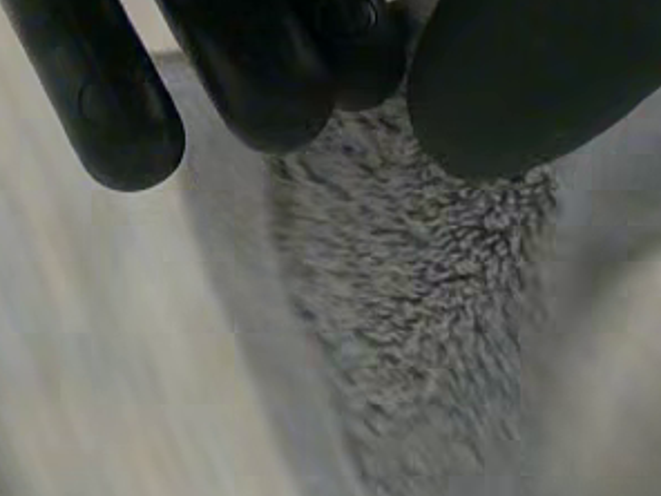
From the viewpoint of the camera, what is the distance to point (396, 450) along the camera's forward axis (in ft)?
1.924

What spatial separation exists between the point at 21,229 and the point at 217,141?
0.143 meters

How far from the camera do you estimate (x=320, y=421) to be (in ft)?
1.931

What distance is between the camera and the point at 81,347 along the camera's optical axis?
59.5cm

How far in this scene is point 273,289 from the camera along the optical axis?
0.591 metres

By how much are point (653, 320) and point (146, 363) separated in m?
0.337

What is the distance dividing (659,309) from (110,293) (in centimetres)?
36.6

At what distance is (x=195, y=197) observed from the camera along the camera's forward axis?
0.594 meters

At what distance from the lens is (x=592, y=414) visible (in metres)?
0.582

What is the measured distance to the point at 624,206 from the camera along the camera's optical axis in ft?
1.912

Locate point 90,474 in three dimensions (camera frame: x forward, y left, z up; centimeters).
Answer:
(59.3, 15.4, -14.5)

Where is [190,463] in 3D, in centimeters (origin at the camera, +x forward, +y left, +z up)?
(59.1, 9.0, -13.9)

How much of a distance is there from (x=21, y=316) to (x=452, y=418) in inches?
11.49

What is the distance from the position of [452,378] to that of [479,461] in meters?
0.056

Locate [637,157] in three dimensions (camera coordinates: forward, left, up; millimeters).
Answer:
(583, -209, 62)

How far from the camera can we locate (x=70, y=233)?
596 mm

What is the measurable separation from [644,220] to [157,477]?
0.364m

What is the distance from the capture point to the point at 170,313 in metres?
0.593
